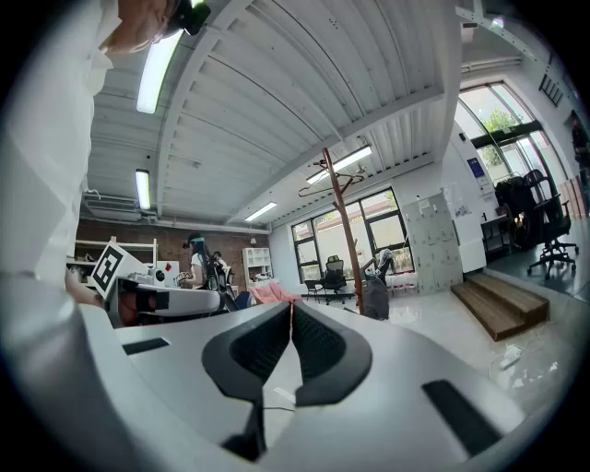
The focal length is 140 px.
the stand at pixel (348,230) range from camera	2 ft
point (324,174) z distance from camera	8 ft
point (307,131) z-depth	6 ft
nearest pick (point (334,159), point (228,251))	point (334,159)
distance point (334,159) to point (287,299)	9 ft
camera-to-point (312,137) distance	6 ft
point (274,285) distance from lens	8 ft
